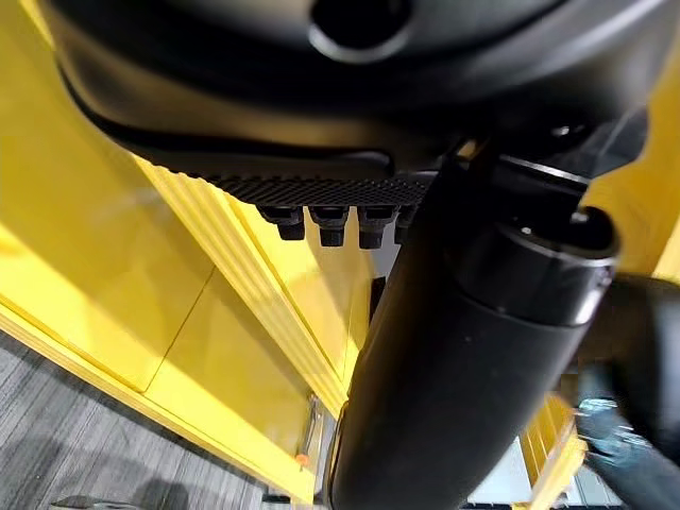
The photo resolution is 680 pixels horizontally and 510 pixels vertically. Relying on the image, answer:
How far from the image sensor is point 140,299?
21.95 inches

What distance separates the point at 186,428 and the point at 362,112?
74.5 cm

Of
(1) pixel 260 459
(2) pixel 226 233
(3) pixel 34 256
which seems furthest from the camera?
(1) pixel 260 459

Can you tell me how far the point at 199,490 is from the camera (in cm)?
81.4

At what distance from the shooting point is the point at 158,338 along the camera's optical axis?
0.576 m

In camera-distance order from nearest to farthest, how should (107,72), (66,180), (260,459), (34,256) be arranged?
(107,72)
(34,256)
(66,180)
(260,459)

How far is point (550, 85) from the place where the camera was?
0.039 meters

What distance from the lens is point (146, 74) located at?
0.041m

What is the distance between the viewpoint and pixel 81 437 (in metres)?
0.590

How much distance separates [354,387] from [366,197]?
47 millimetres

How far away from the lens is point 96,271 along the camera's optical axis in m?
0.497

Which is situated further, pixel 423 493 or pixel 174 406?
pixel 174 406

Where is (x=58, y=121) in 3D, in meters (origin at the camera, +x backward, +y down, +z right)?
(-0.476, -0.217, -0.439)

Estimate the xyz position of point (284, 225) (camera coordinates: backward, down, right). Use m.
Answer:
(-0.153, -0.020, -0.033)

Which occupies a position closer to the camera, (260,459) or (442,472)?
(442,472)

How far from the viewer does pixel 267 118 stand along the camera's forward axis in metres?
0.046

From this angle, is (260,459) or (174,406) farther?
(260,459)

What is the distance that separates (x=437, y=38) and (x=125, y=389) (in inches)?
25.58

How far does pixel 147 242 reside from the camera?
0.583 meters

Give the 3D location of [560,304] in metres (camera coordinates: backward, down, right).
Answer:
(-0.047, 0.005, 0.030)

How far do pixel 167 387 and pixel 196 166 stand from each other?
65.5cm

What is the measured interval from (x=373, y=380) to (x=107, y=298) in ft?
1.928

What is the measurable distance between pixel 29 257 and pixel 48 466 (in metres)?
0.379
